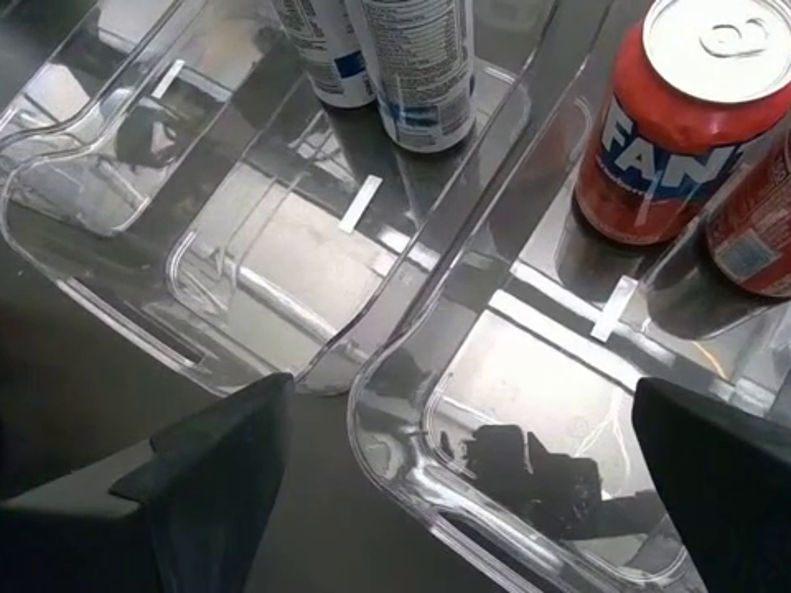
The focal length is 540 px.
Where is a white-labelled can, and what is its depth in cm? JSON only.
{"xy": [416, 32], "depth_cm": 23.2}
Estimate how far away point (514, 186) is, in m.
0.317
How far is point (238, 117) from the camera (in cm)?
35.6
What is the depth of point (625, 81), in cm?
19.9
